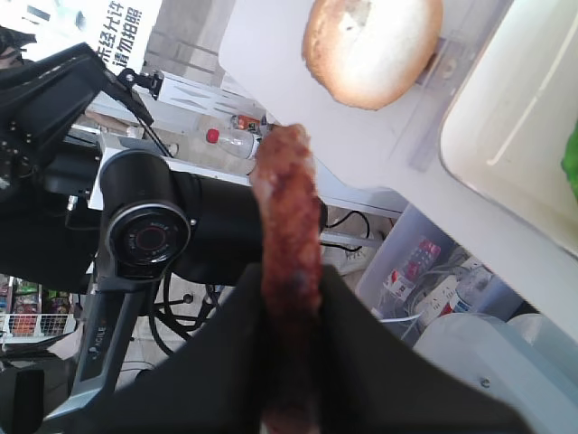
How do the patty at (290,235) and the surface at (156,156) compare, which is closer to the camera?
The patty at (290,235).

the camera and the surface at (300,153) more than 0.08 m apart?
Yes.

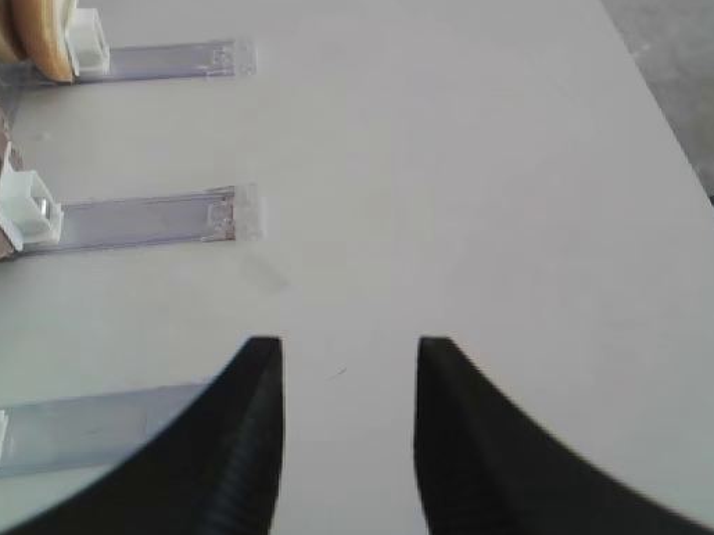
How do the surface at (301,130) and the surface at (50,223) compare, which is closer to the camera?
The surface at (50,223).

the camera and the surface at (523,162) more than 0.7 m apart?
No.

